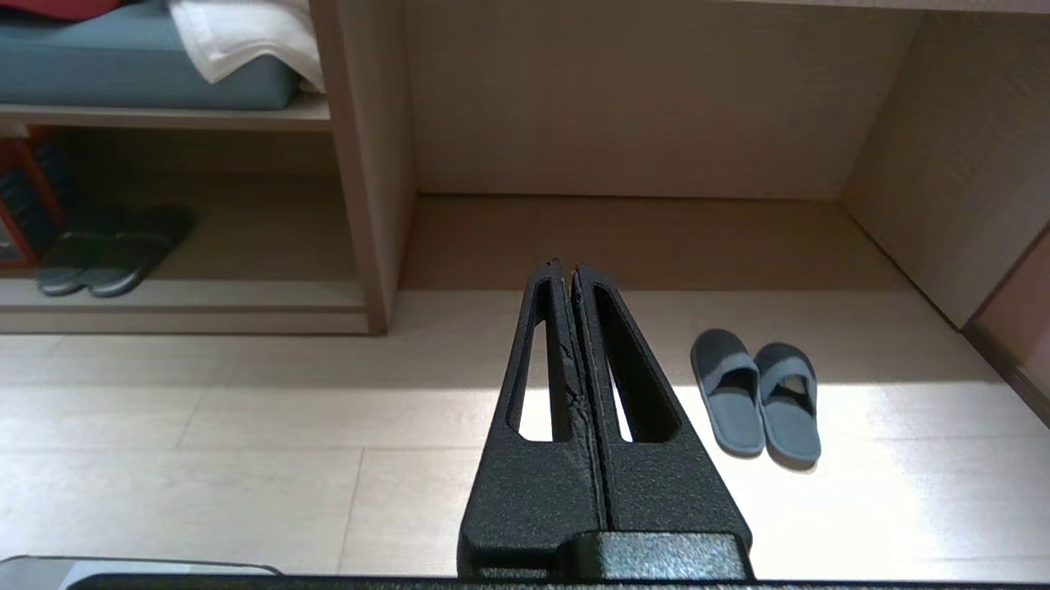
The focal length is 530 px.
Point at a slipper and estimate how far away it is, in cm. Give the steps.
Location: (723, 365)
Endpoints: (704, 401), (757, 384)
Size in the image = sqrt((757 - 704)^2 + (401 - 384)^2) = 56 px
Actual size: about 9.8 cm
Distance = focal length * actual size / size in the image = 530 * 9.8 / 56 = 92.8 cm
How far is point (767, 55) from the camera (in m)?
1.23
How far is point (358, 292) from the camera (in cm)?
100.6
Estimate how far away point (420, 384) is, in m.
0.94
